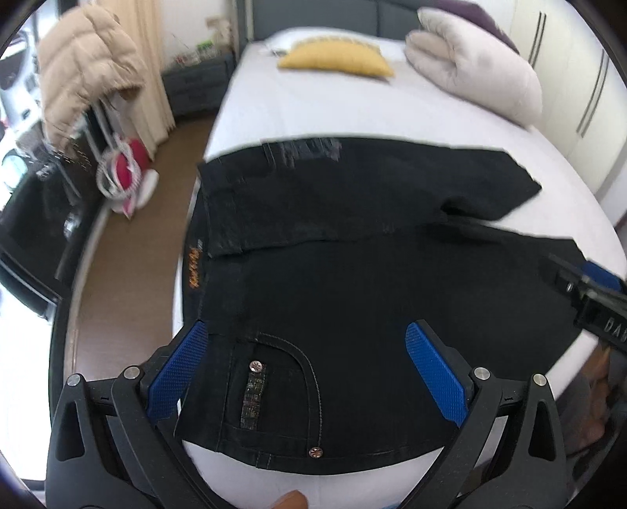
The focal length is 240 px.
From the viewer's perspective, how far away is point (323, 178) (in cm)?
36.4

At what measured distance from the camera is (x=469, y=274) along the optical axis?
1.042ft

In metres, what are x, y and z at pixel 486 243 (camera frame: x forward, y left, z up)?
(0.343, -0.321, 0.018)

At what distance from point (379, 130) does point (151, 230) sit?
1092mm

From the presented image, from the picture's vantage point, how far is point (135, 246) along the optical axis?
995 mm

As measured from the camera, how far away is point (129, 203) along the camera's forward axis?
3.386 ft

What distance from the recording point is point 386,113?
2.129ft

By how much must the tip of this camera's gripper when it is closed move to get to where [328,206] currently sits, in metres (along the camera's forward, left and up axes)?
(0.213, -0.034, 0.103)

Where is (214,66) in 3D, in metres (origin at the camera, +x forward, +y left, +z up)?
(1.167, 0.598, 1.236)

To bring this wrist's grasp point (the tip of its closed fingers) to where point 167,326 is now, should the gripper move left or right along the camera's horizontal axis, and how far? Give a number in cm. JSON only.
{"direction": "left", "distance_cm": 55.0}

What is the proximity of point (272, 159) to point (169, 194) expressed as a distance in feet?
3.435

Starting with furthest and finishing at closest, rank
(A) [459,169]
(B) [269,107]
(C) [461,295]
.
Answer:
(B) [269,107]
(A) [459,169]
(C) [461,295]

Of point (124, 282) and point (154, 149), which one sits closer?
point (124, 282)

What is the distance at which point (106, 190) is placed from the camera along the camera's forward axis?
0.945 m

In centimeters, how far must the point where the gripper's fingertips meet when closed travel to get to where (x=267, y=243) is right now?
18.6

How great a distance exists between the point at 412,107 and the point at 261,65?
72.6 cm

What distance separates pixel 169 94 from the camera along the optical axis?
1.266 meters

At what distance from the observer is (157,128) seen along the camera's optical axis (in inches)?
49.52

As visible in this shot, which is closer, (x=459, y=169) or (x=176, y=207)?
(x=459, y=169)

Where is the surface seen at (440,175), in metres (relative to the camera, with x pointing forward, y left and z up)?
(0.420, -0.275, 0.160)

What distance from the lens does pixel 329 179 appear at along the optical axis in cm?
36.5

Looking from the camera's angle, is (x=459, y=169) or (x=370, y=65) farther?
(x=370, y=65)

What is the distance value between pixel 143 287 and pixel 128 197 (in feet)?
1.675

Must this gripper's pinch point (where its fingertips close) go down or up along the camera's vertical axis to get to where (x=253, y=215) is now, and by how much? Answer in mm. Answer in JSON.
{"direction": "up", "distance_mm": 87}

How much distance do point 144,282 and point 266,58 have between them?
127.6cm

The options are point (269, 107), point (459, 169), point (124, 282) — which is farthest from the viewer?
point (124, 282)

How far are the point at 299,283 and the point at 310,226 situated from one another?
0.086m
